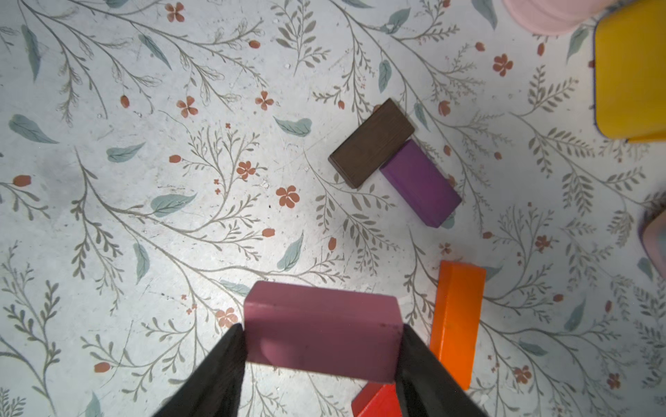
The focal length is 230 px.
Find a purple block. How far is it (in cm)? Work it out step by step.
Pixel: (412, 174)
Opposite edges: (395, 154), (448, 216)
Apparent span = sqrt((448 - 395)^2 + (216 - 154)^2) = 82 px
Physical span ≈ 6.0 cm
Distance = focal length * physical span / apparent span = 230 * 6.0 / 82 = 16.8 cm
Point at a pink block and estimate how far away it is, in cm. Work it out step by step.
Pixel: (313, 329)
Opposite edges: (244, 317), (400, 341)
Apparent span = sqrt((400 - 244)^2 + (341 - 317)^2) = 158 px
Physical span ≈ 6.0 cm
Distance = focal length * physical span / apparent span = 230 * 6.0 / 158 = 8.7 cm
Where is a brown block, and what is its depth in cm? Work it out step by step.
Pixel: (375, 141)
Opposite edges: (340, 174), (403, 115)
Apparent span = sqrt((403 - 340)^2 + (174 - 115)^2) = 86 px
Physical span ≈ 6.1 cm
Distance = focal length * physical span / apparent span = 230 * 6.1 / 86 = 16.3 cm
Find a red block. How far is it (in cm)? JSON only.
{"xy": [375, 401], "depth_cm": 17.2}
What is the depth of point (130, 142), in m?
0.164
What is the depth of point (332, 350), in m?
0.090
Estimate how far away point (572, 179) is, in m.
0.200
